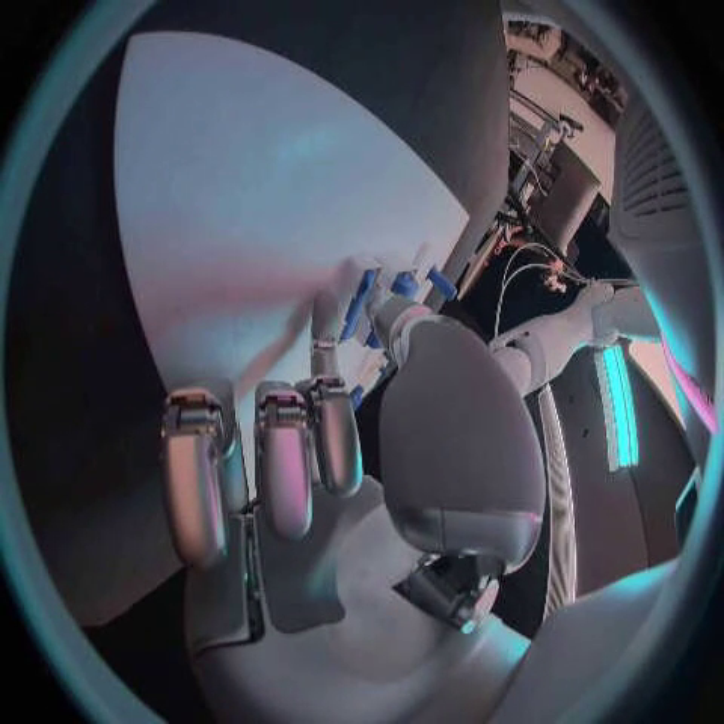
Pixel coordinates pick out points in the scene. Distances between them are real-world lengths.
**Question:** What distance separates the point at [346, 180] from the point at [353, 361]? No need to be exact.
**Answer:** 188 millimetres

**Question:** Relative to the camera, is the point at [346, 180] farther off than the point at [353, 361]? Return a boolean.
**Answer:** false

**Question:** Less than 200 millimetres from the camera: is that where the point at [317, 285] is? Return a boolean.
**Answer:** true

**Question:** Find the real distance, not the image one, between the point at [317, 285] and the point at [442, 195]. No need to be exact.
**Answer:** 149 millimetres

